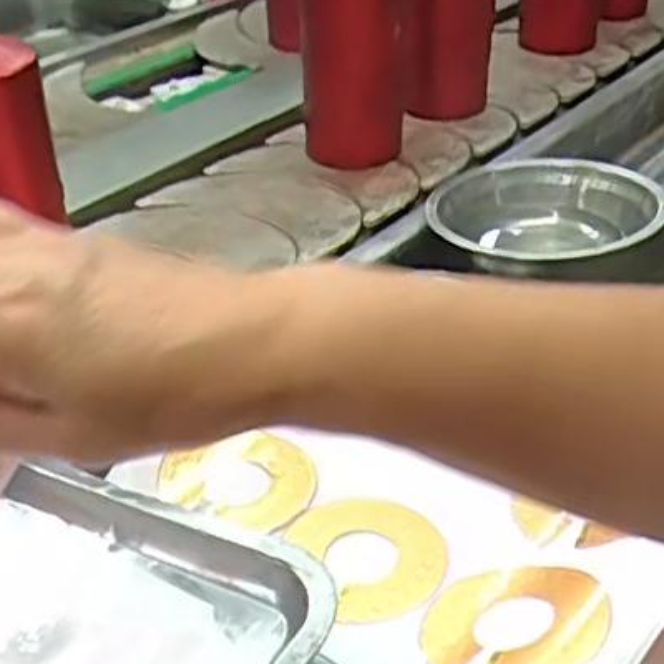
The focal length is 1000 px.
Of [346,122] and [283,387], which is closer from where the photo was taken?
[283,387]

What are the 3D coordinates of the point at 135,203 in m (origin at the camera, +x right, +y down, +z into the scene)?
(-0.158, -0.103, 0.813)

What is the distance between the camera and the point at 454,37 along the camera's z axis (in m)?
0.90

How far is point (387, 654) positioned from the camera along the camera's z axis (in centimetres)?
43.6

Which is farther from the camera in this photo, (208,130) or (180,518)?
(208,130)

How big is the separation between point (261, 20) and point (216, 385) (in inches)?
39.35

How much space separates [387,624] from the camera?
0.45 metres

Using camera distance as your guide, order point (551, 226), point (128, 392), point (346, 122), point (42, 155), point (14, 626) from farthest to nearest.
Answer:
point (346, 122), point (551, 226), point (42, 155), point (14, 626), point (128, 392)

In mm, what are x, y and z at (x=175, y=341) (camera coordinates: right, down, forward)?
(-44, 3, 284)

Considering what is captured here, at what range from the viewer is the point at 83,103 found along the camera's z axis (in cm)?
102.1

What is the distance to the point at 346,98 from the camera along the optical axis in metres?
0.85

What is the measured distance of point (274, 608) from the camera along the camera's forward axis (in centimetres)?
40.0

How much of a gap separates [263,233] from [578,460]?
492 mm

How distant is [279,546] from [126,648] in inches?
2.87

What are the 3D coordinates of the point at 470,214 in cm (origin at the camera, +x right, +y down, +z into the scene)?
(10.6, -8.9, 76.9)

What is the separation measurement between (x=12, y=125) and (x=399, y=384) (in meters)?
0.38

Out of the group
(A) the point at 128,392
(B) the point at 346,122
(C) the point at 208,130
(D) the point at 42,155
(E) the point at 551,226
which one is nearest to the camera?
(A) the point at 128,392

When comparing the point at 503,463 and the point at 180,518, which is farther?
the point at 180,518

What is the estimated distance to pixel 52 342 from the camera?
0.28 meters

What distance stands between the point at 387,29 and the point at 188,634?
0.58 meters

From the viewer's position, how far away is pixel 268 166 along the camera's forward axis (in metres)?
0.86

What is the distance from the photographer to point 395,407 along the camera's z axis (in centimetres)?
29.0

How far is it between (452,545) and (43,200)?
0.32 metres
